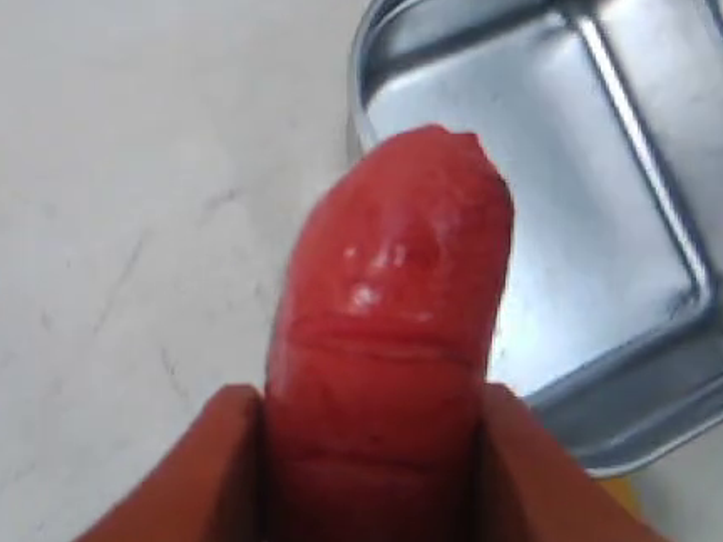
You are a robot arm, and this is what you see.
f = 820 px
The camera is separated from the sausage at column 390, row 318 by 3.8 in.
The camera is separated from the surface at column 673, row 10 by 10.9 in.
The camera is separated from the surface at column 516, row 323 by 11.4 in.
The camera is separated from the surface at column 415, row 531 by 3.2 in.
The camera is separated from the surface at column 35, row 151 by 10.1 in.
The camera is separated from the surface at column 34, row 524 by 9.7 in.
